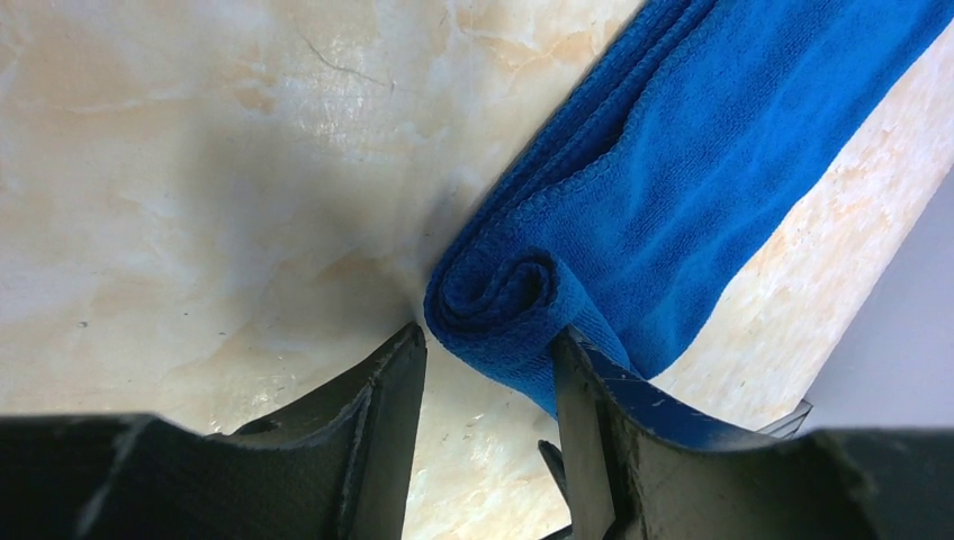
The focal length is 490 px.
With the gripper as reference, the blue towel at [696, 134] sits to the right.
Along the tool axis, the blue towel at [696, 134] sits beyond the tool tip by 3 in.
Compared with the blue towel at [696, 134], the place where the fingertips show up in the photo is lower.
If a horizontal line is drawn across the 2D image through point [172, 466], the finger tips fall above it.
